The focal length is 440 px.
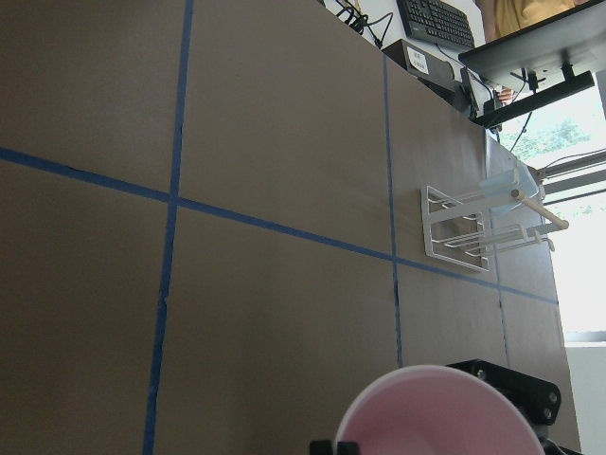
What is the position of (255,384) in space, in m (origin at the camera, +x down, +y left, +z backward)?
(0.168, 0.053, -0.479)

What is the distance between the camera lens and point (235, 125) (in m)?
0.536

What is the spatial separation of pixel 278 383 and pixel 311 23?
0.533 meters

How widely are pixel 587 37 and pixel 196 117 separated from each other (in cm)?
92.1

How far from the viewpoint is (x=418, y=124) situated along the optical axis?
2.861ft

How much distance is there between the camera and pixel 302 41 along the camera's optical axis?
0.665m

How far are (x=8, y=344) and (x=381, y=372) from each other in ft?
1.533

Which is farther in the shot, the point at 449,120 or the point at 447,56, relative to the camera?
the point at 447,56

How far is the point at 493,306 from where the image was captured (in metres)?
0.946

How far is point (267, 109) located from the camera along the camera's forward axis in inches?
22.84

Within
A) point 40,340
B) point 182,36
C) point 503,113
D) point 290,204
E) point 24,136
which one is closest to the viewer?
point 40,340

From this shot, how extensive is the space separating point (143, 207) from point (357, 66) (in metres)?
0.486

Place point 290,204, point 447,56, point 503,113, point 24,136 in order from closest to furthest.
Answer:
point 24,136
point 290,204
point 503,113
point 447,56

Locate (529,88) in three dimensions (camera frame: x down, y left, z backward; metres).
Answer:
(-0.386, -0.617, -1.199)

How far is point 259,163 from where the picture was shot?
0.551m

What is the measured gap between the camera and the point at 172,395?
16.22 inches

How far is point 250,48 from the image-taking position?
0.582m

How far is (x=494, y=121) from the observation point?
3.978 ft

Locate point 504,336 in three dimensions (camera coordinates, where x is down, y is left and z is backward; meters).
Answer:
(0.228, -0.433, -0.950)

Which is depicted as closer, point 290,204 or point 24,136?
point 24,136

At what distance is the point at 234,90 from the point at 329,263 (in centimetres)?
25.8

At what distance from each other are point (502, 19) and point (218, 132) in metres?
1.960

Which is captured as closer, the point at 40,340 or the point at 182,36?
the point at 40,340
